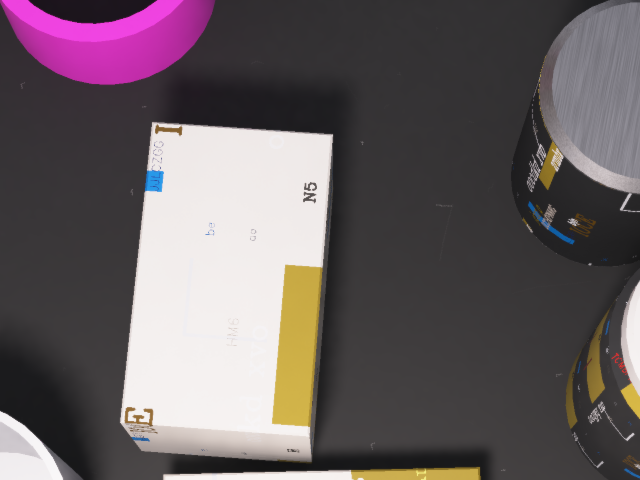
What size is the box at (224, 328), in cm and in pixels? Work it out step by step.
Real size ≈ 12.9 cm
Edge pixels: (215, 456), (240, 128)
Size in the image = √((240 - 215)² + (456 - 128)²) = 329 px
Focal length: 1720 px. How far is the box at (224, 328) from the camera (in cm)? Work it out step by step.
Depth = focal length × real size / size in the image = 1720 × 12.9 / 329 = 67.4 cm
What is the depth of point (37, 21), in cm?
67.6
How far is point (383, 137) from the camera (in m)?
0.713
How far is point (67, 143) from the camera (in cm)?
71.4
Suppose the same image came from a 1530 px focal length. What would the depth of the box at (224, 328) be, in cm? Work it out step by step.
Depth = focal length × real size / size in the image = 1530 × 12.9 / 329 = 60.0 cm
